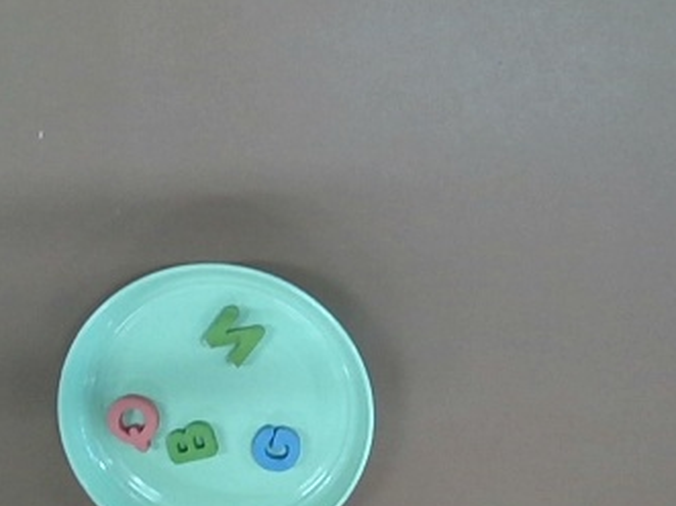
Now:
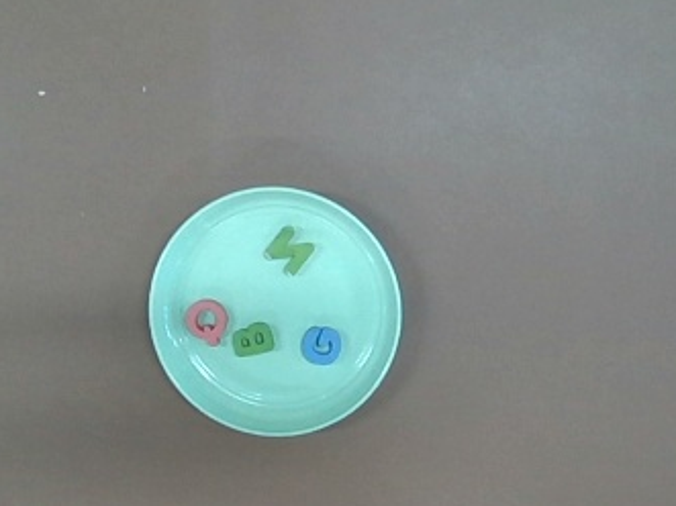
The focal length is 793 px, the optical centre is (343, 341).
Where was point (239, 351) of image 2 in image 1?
[176, 457]
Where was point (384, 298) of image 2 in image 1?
[352, 390]
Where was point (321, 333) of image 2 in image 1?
[276, 433]
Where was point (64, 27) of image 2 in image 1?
out of view
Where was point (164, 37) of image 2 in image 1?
[60, 67]
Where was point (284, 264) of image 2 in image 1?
[227, 352]
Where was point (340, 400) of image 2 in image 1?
out of view
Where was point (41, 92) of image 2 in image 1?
out of view
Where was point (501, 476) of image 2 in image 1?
out of view
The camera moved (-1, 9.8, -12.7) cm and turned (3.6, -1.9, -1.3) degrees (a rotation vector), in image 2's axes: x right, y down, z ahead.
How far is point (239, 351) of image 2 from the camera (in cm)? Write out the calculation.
Same point in image 1: (176, 457)
Lens distortion: small
Without the rotation = (176, 457) rotated by (-3.6, 1.9, 1.3) degrees = (198, 504)
Disparity in y = 504 − 351 = 153 px
Pixels from centre = 504 − 341 = 163 px
Depth = (focal length × move down − pixels from centre × move ahead) ÷ disparity = (793 × 9.8 − 163 × (-12.7)) ÷ 153 = (7771.4 − (-2070.1)) ÷ 153 = 9841.5 ÷ 153 = 64.3 cm
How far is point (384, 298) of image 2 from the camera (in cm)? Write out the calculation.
Same point in image 1: (352, 390)
Lens distortion: small
Without the rotation = (352, 390) rotated by (-3.6, 1.9, 1.3) degrees = (377, 441)
Disparity in y = 441 − 298 = 143 px
Pixels from centre = 441 − 341 = 100 px
Depth = (focal length × move down − pixels from centre × move ahead) ÷ disparity = (793 × 9.8 − 100 × (-12.7)) ÷ 143 = (7771.4 − (-1270)) ÷ 143 = 9041.4 ÷ 143 = 63.2 cm
